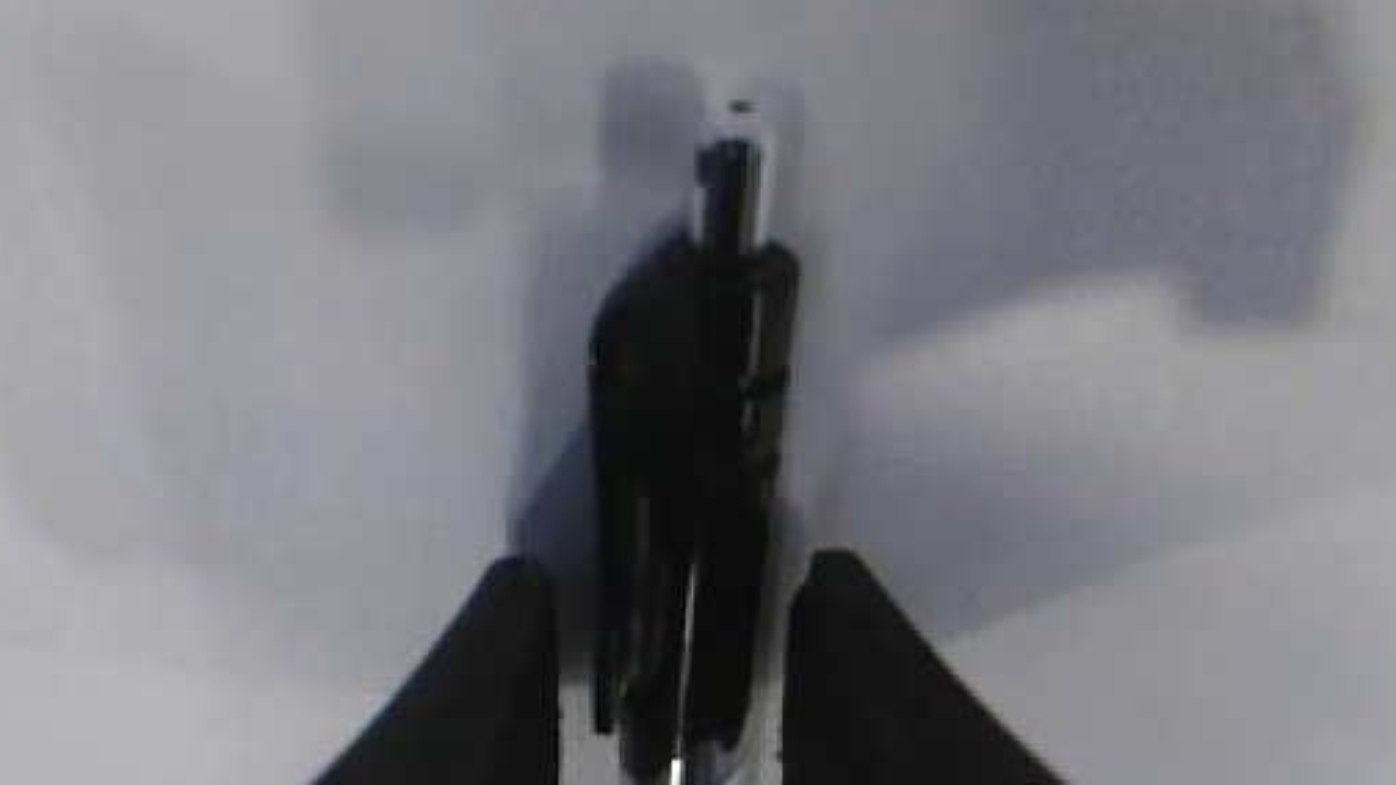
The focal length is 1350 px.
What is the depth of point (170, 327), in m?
0.109
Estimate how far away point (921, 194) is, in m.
0.105
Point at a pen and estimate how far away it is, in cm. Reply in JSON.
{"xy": [692, 330], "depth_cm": 10.0}
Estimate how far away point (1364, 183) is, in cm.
10.5
